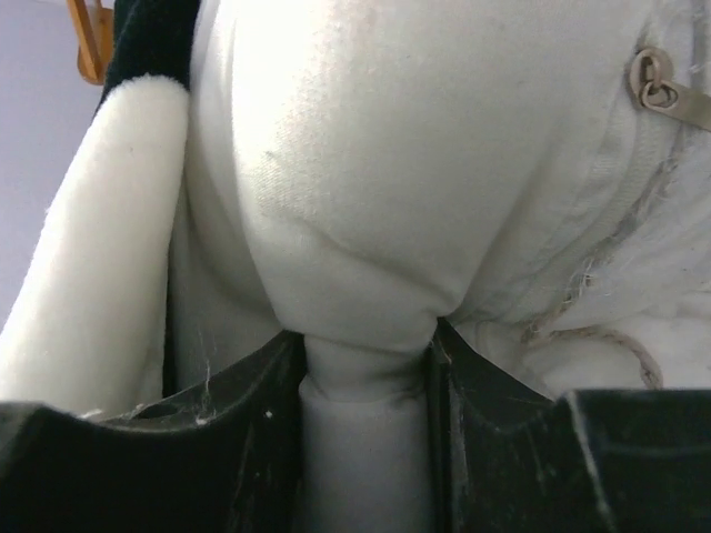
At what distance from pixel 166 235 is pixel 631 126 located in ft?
0.35

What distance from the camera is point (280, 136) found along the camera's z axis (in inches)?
3.80

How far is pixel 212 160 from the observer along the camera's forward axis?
0.12 meters

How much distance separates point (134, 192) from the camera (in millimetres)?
110

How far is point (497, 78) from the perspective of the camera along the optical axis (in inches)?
3.44

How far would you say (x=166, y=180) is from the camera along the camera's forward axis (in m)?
0.12

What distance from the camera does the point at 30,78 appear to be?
2.614ft

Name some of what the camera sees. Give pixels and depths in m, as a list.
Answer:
- pillow (357, 200): 0.096 m

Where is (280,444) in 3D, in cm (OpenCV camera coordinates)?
(-1.5, 3.7, 10.1)

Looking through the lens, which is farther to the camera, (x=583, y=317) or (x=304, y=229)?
(x=583, y=317)

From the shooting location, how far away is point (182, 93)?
125 mm

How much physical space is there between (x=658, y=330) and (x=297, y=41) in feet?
0.39

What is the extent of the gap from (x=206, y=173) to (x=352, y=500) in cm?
8.5

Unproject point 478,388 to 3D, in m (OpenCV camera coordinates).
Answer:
(0.022, 0.022, 0.086)

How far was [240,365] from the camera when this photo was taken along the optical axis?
4.04 inches

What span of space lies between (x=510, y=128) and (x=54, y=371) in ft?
0.32

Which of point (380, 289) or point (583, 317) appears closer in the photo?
point (380, 289)
